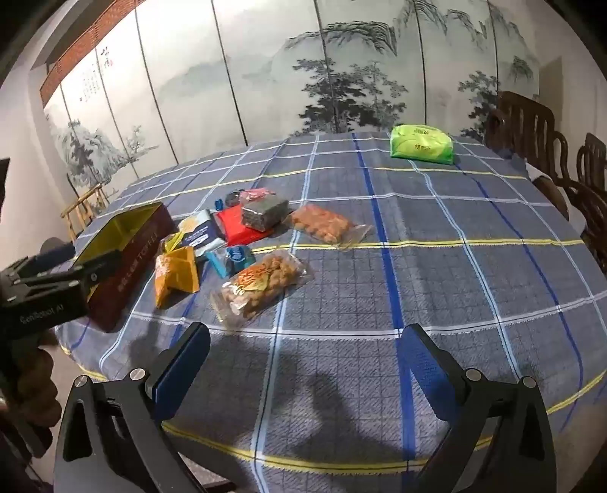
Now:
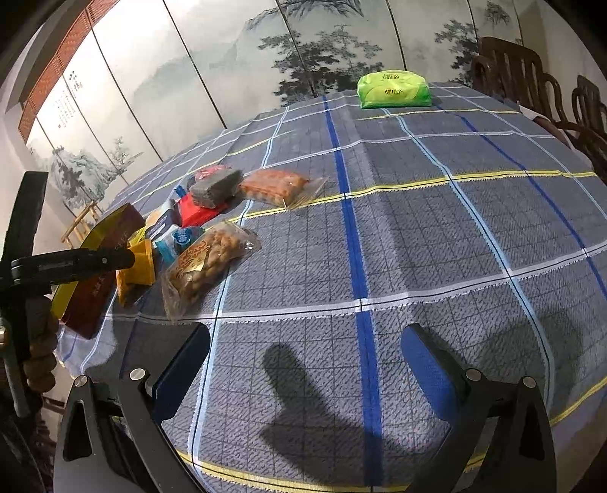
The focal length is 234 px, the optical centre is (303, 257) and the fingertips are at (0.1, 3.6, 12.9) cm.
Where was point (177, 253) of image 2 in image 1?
[231, 269]
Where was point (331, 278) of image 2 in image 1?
[376, 312]
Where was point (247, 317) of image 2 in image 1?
[307, 336]
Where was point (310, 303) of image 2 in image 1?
[361, 328]
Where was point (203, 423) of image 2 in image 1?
[267, 422]
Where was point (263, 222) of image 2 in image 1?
[313, 255]
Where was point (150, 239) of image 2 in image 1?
[191, 247]
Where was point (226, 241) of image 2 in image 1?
[286, 268]
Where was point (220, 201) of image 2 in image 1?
[269, 226]
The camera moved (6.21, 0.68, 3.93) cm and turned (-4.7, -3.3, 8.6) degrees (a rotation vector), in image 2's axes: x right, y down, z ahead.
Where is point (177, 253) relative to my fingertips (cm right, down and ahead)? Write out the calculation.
In image 1: (231, 269)
Lens distortion: too large to triangulate
Estimated depth ~ 21.4 cm
Right of the camera ~ -12.9 cm
Down from the camera ~ -0.4 cm
Offset = (right, down, depth) - fingertips = (-12.9, -0.4, 21.4) - (0.1, 3.6, 12.9) = (-13.0, -4.0, 8.5) cm
Between the fingers? no
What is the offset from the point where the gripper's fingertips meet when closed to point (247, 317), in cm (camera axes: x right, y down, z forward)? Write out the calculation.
In image 1: (307, 336)
Lens distortion: small
Corrected for the turn = (307, 336) rotated by (4.7, 3.3, -8.6) degrees = (330, 313)
Shift in x = 330 - 247 = 83 px
Pixels from centre = 330 - 303 = 27 px
Depth = (focal length * move right - pixels from centre * move ahead) / shift = (234 * 6.21 - 27 * 3.93) / 83 = (1453.14 - 106.11) / 83 = 1347.03 / 83 = 16.2 cm
Right of the camera ~ -4.1 cm
Down from the camera ~ 4.4 cm
Offset = (right, down, depth) - fingertips = (-4.1, 4.4, 16.2) - (0.1, 3.6, 12.9) = (-4.2, 0.8, 3.3) cm
Between the fingers? no
